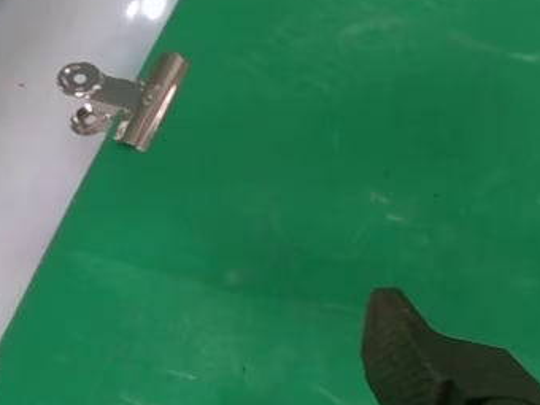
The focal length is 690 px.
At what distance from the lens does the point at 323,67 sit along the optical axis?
1.312 ft

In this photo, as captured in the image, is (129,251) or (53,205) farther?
(53,205)

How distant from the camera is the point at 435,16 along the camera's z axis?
429 mm

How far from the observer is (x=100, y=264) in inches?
12.25

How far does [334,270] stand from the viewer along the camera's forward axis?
0.316 meters

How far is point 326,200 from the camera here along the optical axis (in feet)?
1.120

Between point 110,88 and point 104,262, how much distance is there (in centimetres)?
11.6

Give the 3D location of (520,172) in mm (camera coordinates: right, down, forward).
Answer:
(115, -13, 358)

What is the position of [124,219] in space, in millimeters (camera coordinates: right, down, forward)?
(-70, 8, 328)

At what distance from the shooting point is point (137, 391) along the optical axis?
10.74 inches

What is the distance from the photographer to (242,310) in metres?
0.301

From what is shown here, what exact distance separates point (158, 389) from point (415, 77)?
222mm

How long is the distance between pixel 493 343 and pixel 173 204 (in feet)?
0.498

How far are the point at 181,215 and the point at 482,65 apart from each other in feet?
0.606

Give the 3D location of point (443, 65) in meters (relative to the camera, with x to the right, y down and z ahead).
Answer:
(0.089, -0.071, 0.404)

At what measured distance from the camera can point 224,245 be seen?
12.65 inches

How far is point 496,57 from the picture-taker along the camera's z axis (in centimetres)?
40.8

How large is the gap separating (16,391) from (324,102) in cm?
21.7

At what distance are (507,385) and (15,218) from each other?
40.0 cm

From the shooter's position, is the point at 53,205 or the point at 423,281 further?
the point at 53,205

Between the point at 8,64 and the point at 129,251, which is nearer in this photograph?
the point at 129,251
